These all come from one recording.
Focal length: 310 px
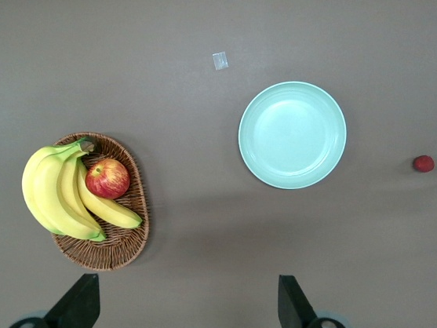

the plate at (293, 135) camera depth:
580 mm
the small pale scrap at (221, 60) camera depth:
569 mm
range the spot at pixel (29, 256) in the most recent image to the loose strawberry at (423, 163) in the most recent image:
809 mm
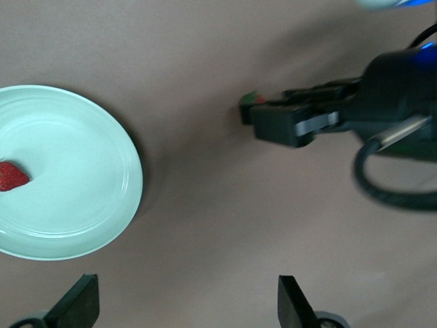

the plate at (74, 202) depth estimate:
345 mm
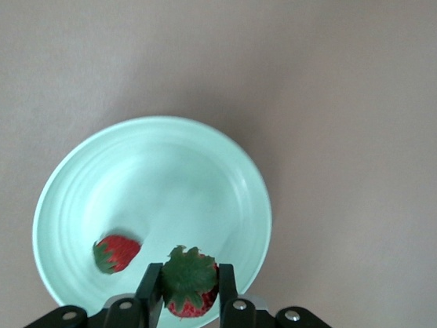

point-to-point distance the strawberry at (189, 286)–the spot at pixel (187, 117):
163 mm
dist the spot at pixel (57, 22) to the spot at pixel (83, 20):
19 mm
